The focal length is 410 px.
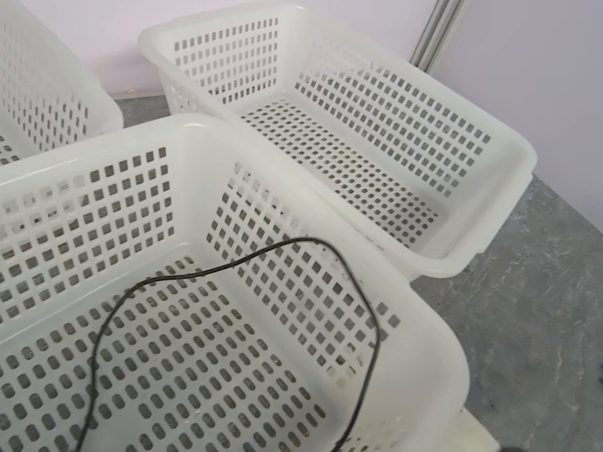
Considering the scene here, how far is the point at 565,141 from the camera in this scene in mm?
652

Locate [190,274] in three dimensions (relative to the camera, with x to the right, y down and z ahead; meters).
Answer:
(-0.093, 0.038, 0.341)

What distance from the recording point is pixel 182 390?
0.282 metres

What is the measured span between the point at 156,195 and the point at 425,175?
32.5cm

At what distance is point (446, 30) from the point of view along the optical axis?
2.476ft

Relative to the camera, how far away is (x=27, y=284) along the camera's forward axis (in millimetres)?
276

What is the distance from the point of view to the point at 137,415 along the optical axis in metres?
0.264

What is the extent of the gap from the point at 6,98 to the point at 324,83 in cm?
35.8

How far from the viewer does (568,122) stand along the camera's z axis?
64.3cm

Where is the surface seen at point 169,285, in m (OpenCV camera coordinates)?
(-0.109, 0.046, 0.333)

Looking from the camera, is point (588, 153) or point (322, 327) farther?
point (588, 153)

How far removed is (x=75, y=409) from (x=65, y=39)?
14.84 inches

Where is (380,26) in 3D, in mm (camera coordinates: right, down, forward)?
(129, -309, 709)

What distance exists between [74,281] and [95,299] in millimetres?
20

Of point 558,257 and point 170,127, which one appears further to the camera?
point 558,257

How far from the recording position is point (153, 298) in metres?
0.321

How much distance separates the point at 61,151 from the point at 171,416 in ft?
0.582

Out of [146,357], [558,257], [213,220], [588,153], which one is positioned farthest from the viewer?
[588,153]

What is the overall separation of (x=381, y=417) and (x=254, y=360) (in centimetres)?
10.2

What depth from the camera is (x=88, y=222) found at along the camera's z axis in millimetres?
291

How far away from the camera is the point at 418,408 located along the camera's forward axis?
9.07 inches

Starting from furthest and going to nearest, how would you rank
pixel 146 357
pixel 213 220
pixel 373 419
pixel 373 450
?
pixel 213 220, pixel 146 357, pixel 373 419, pixel 373 450

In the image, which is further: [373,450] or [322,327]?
[322,327]
